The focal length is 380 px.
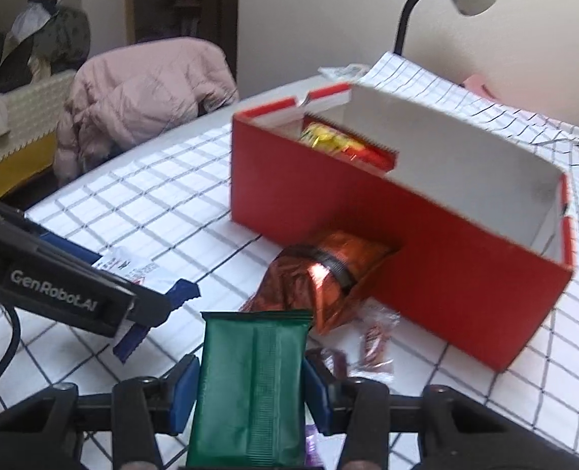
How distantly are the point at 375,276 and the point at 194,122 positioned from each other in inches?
16.48

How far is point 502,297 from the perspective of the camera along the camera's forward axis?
216 millimetres

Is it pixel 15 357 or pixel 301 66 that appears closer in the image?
pixel 15 357

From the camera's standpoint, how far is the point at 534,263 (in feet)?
0.62

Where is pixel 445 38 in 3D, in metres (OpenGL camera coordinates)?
(0.479, 0.602, -0.964)

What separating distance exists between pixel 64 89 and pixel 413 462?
1.95 metres

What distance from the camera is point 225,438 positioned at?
0.11 meters

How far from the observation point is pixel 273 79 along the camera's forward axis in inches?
51.43

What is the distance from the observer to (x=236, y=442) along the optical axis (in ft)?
0.36

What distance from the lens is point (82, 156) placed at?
3.468 ft

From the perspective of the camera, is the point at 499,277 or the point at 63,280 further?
the point at 499,277

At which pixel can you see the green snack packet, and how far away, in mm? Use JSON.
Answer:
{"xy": [249, 390], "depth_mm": 126}

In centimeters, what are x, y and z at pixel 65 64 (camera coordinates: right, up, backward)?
(-112.2, 92.6, -157.0)

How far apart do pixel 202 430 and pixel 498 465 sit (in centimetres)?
9.6

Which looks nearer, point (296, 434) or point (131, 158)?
point (296, 434)

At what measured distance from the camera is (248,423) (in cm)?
11.7

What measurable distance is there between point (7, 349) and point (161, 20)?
3.66 m

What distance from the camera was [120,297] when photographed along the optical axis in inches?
4.66
